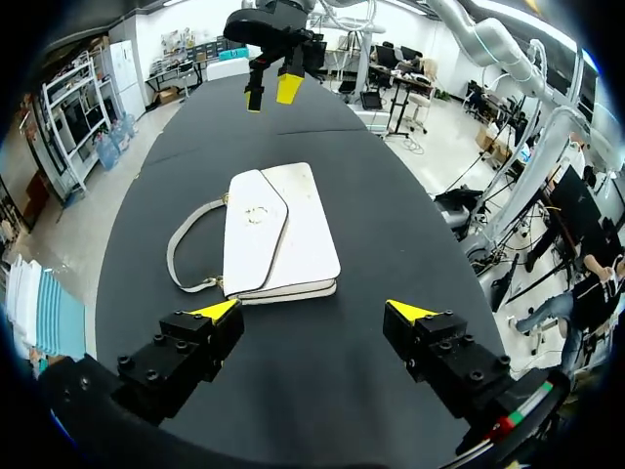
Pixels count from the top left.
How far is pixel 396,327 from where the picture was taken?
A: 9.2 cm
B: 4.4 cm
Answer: A: 9.2 cm
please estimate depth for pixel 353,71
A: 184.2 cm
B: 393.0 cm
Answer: B: 393.0 cm
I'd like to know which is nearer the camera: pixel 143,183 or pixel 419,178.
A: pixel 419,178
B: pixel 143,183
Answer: B: pixel 143,183
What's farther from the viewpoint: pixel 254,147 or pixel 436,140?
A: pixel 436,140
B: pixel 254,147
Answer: A: pixel 436,140
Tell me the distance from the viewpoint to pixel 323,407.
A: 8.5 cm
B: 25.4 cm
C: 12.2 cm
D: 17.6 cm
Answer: D: 17.6 cm
